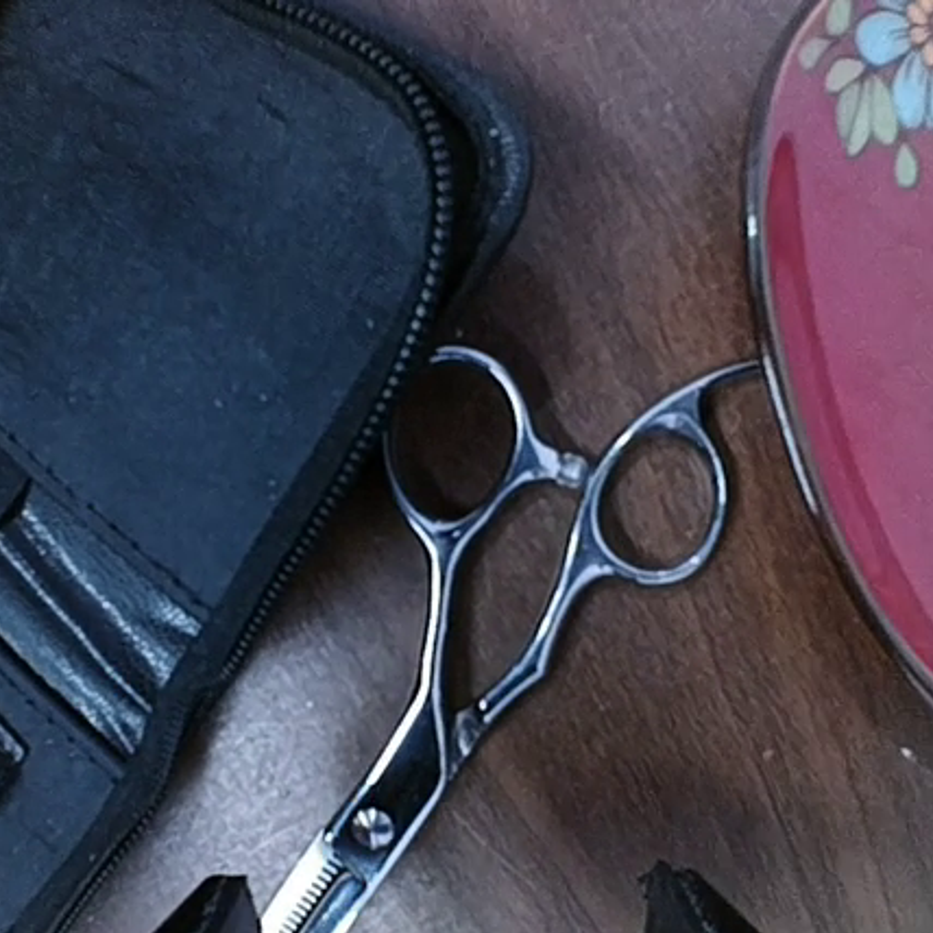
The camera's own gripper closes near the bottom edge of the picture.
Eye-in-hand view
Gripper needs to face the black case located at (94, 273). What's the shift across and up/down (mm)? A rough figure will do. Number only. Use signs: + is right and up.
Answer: -55, 81
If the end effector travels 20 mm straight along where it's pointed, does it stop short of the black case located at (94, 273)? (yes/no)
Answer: Yes.
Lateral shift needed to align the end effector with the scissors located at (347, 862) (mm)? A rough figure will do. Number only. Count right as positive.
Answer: -17
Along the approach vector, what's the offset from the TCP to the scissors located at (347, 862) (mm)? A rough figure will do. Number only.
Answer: 22
